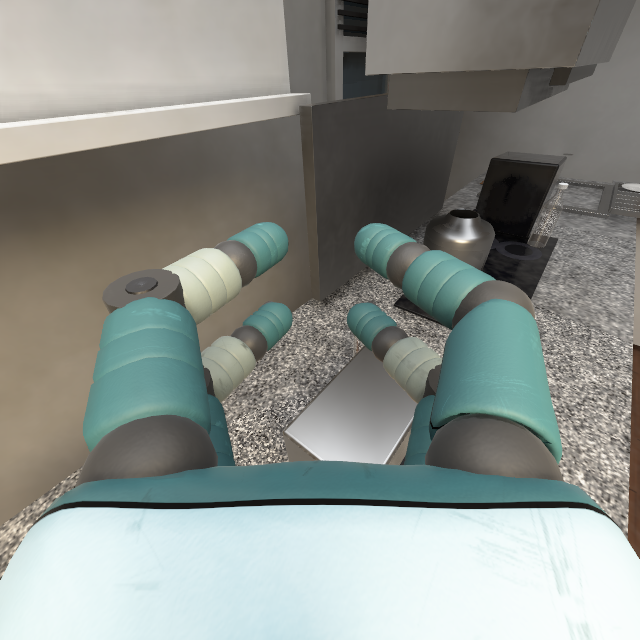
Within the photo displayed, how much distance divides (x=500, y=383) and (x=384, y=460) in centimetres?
49.1

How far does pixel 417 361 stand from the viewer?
10.6cm

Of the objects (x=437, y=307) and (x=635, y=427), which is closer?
(x=437, y=307)

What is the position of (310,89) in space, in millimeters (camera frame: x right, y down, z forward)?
(-50, -1204, 1556)

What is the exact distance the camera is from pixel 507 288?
0.074 metres

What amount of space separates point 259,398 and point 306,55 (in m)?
1.653

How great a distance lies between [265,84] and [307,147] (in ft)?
0.545

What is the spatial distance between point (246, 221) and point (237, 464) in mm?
1249

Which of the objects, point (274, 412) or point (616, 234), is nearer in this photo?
point (274, 412)

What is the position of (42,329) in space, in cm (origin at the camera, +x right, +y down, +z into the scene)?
(-98.0, 3.4, 105.2)

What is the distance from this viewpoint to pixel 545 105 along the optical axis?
224.1 centimetres

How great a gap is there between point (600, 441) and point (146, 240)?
1.550 metres

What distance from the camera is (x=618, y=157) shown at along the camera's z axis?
7.035ft

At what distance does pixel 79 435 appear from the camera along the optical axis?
1.299 meters

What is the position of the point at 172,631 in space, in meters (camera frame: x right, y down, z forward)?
(-0.012, 0.026, 0.025)

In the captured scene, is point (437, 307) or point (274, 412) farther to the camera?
point (274, 412)

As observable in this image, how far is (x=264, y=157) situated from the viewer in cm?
149.5

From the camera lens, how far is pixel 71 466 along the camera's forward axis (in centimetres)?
132.4

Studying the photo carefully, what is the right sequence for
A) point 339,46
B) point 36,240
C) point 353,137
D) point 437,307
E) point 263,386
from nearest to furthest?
point 437,307, point 263,386, point 353,137, point 36,240, point 339,46

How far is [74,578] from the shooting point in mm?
28

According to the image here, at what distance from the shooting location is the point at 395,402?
0.567m

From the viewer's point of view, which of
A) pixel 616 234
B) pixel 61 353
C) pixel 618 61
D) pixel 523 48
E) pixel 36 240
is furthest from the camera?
pixel 618 61

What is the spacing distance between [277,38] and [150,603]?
3.155ft
